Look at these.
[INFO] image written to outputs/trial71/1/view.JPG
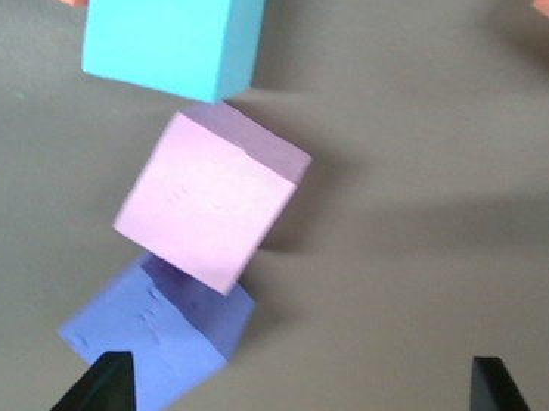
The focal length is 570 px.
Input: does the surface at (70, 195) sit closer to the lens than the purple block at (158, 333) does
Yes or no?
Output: No
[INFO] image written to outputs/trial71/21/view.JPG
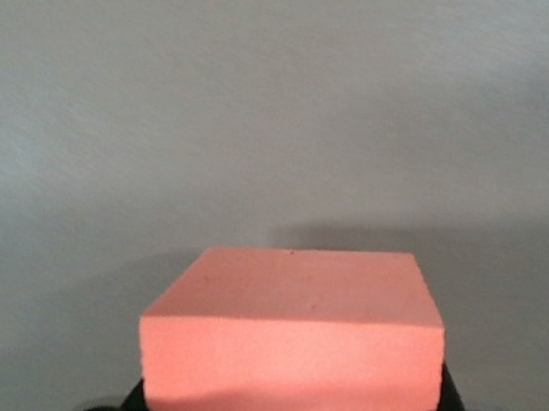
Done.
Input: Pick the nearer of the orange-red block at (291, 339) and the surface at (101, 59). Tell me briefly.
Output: It's the orange-red block at (291, 339).
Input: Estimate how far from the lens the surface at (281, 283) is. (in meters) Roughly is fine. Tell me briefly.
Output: It's roughly 0.14 metres from the lens.
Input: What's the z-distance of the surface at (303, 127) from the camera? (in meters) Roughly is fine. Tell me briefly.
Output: Depth: 0.21 metres.
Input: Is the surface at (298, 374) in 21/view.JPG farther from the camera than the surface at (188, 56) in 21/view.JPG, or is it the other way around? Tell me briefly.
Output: The surface at (188, 56) in 21/view.JPG is farther.
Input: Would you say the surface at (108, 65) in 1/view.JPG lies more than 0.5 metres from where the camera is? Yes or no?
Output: No
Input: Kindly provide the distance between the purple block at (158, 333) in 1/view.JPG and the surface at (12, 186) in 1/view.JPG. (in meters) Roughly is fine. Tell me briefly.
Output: Roughly 0.13 metres.
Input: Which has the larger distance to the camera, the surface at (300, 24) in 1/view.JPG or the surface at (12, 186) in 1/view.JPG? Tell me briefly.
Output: The more distant is the surface at (12, 186) in 1/view.JPG.
